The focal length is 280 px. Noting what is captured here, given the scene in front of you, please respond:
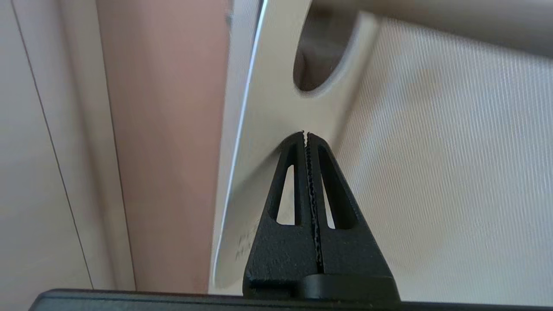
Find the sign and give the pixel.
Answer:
(268, 108)

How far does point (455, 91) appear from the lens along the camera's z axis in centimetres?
13.8

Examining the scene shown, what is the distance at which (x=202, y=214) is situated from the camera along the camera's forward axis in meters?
0.432

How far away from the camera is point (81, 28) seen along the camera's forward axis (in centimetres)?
41.7

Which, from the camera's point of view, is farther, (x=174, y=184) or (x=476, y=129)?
(x=174, y=184)

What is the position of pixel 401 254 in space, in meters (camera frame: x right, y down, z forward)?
(0.086, 0.067, 0.191)

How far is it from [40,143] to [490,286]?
523mm

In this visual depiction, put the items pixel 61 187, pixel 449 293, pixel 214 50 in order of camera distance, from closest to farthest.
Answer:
pixel 449 293 < pixel 214 50 < pixel 61 187

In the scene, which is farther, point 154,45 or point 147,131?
point 147,131

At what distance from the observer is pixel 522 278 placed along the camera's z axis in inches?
5.86

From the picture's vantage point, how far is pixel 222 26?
28.0 centimetres

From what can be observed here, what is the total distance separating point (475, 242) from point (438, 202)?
0.029 metres

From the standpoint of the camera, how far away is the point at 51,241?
0.461 metres

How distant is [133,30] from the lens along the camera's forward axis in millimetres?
376

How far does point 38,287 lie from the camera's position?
0.476 meters

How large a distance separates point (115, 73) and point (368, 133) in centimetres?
44.4

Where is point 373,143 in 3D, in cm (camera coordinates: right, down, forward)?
(6.1, -0.9, 17.6)

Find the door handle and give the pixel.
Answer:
[432, 22]

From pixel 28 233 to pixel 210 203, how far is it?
0.293 metres
